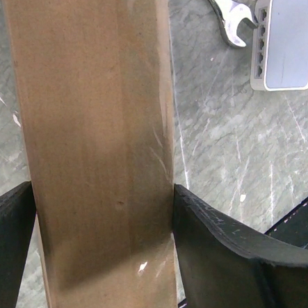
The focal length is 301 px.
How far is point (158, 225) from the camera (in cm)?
13.2
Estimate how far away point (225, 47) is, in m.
0.334
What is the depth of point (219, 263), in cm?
7.9
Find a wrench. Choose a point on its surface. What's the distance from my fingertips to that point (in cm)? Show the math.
Where the fingertips would meet: at (103, 189), depth ≈ 14.9 cm
Wrench: at (227, 8), depth ≈ 31.8 cm
Forward = object depth − fingertip depth = 31.8 − 14.9 = 16.9 cm
Right of the fingertips ≈ 12.5 cm
Down from the fingertips ≈ -17.2 cm
Distance = √(forward² + right² + down²) = √(16.9² + 12.5² + (-17.2)²) = 27.2 cm
